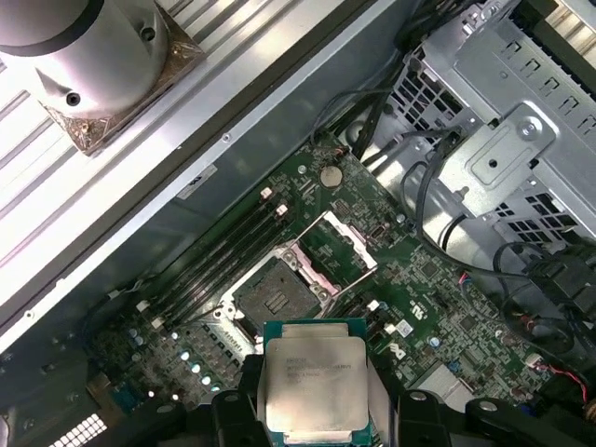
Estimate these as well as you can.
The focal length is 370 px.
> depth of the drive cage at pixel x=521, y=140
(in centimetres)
25.9
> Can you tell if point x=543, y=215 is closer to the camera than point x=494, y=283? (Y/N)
Y
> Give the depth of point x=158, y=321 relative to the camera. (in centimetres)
31.7
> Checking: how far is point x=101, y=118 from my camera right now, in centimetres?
36.5
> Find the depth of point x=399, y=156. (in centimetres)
35.7
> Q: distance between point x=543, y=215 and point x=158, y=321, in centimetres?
32.7
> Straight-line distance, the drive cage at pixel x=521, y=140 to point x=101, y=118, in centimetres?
37.1
